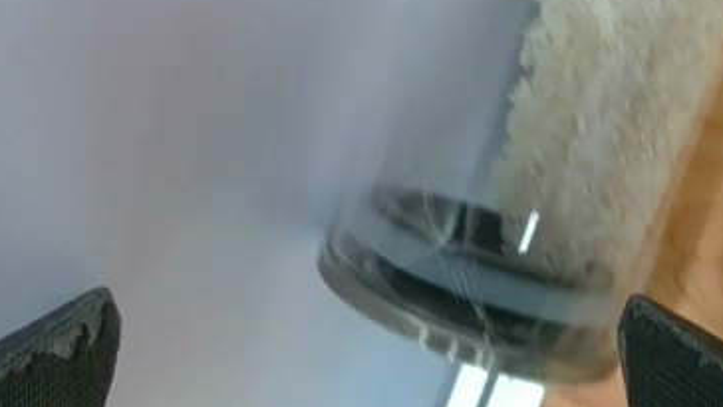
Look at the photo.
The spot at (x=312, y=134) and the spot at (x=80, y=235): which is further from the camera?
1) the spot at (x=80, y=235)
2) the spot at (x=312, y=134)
2) the spot at (x=312, y=134)
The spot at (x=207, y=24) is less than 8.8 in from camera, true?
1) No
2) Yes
2) Yes
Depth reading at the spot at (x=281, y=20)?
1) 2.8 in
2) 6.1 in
2) 6.1 in
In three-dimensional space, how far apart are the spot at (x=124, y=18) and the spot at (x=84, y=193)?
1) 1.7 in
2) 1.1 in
2) 1.1 in
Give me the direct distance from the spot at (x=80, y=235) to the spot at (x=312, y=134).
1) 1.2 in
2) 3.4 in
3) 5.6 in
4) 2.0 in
4) 2.0 in
